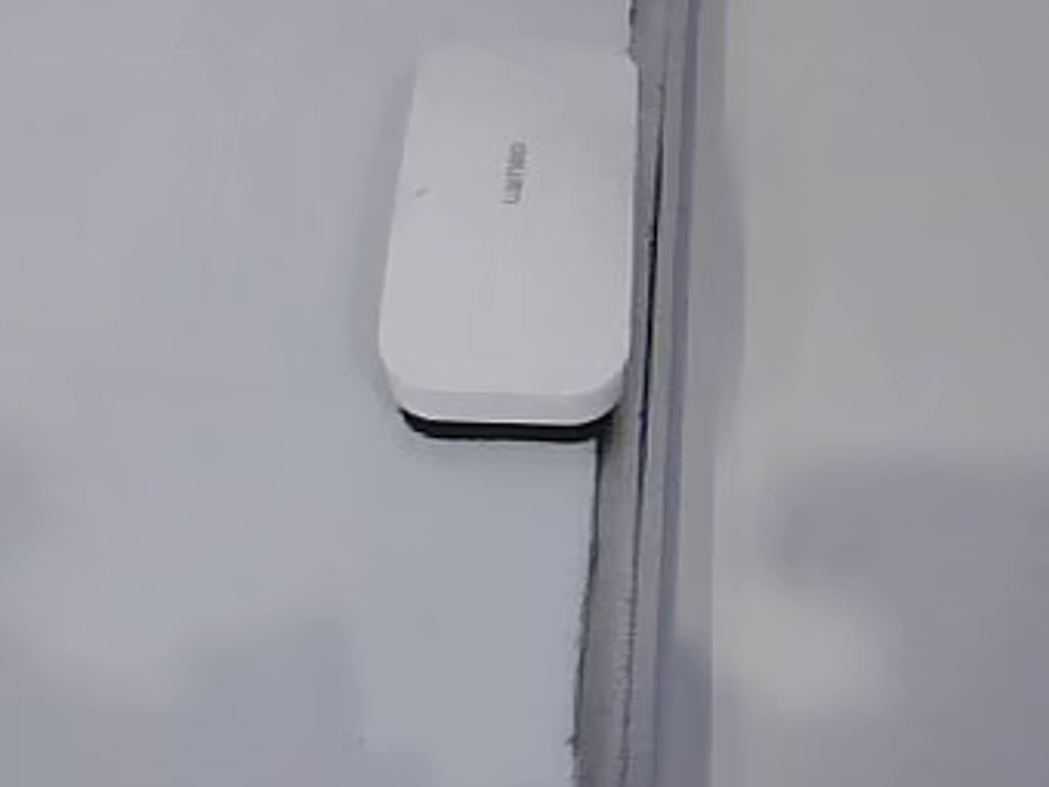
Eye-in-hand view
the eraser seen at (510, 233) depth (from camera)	38 centimetres
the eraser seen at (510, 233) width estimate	6 centimetres
